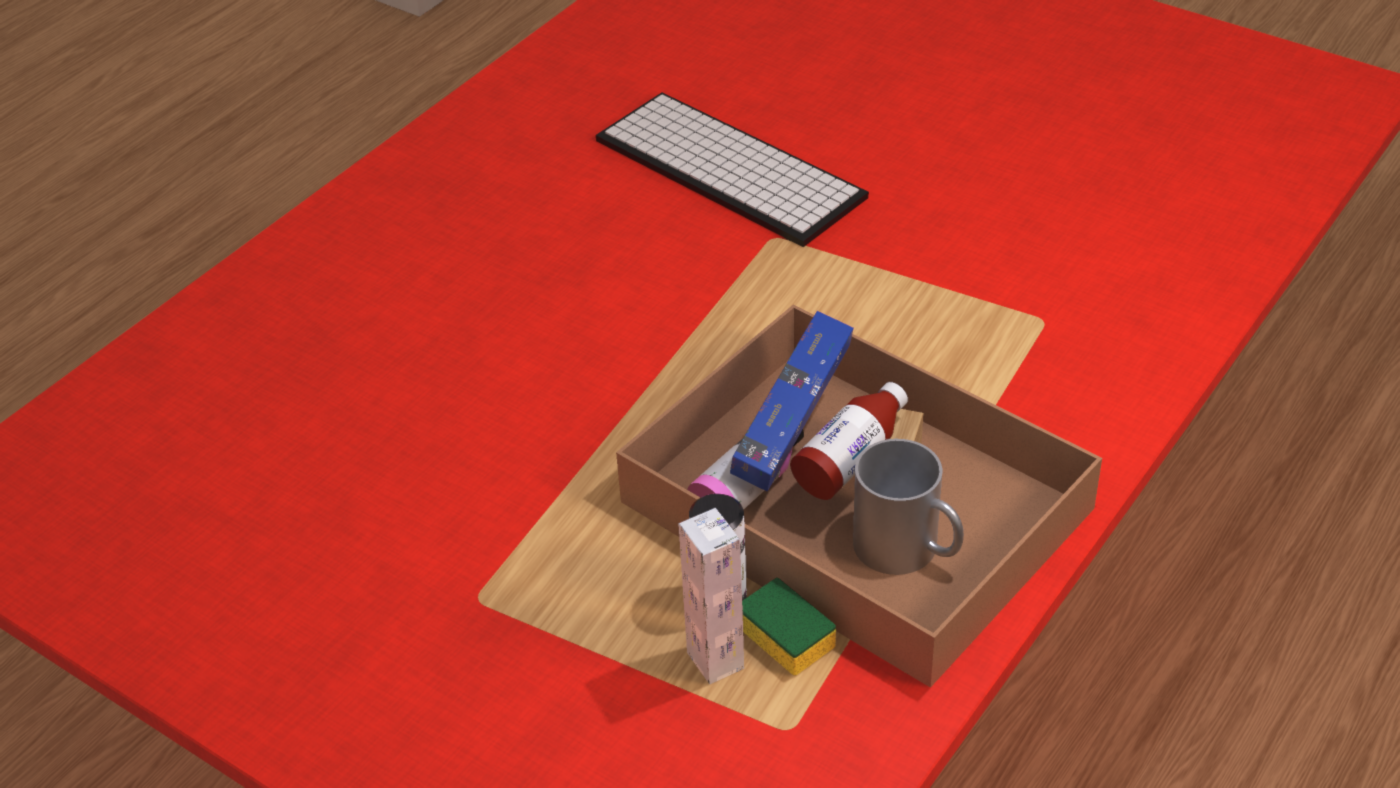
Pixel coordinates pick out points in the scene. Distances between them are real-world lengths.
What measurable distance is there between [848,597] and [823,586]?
3.1 cm

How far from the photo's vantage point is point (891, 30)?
262.5 centimetres

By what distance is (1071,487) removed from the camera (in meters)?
1.851

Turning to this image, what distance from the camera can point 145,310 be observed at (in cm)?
336.0

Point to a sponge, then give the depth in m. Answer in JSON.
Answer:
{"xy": [787, 626], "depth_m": 1.786}

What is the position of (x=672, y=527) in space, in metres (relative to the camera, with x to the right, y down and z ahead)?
(-0.029, 0.140, 1.921)

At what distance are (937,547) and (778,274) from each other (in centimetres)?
50.4

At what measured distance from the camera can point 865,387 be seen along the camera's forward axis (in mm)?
2066

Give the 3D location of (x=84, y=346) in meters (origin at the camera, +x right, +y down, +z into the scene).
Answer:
(-1.103, -0.085, 3.293)

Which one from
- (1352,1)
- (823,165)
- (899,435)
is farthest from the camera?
(1352,1)

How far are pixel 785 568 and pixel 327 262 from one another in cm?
79.2

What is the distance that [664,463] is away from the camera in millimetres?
1992

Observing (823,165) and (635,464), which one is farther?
(823,165)

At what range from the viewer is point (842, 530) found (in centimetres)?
191.7

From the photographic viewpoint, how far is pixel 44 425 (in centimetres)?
208.5

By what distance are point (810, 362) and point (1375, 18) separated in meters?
2.515

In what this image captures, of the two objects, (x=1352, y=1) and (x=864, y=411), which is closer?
(x=864, y=411)

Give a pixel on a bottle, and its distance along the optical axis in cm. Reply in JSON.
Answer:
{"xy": [846, 441], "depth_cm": 186.9}

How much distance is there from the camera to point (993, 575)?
1.771 meters
